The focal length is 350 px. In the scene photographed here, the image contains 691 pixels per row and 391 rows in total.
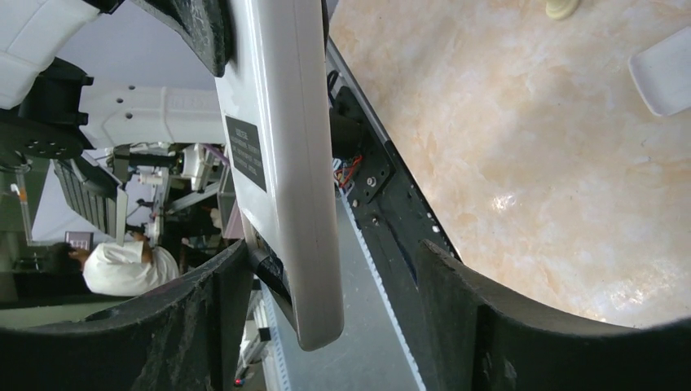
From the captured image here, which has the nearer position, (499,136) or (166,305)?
(166,305)

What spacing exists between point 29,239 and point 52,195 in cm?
43.3

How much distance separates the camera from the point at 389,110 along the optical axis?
1.550 ft

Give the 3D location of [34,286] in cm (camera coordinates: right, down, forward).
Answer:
(-268.6, 76.4, 300.6)

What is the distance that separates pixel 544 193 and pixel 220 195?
88.0cm

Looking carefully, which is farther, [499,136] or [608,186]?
[499,136]

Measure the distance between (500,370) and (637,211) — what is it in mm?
236

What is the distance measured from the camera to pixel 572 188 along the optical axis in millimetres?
273

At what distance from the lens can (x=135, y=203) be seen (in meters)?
3.020

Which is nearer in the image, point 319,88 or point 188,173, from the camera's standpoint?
point 319,88

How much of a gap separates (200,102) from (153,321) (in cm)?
38.0

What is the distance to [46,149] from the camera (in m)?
0.365

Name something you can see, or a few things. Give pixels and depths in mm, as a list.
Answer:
- battery [265, 272]: 123 mm

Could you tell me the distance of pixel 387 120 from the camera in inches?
18.71

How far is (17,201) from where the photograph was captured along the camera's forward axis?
3078 mm

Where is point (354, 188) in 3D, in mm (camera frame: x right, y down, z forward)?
(13, -14, 516)

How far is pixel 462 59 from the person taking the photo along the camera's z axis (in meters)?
0.374

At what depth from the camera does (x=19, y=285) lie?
2.969m
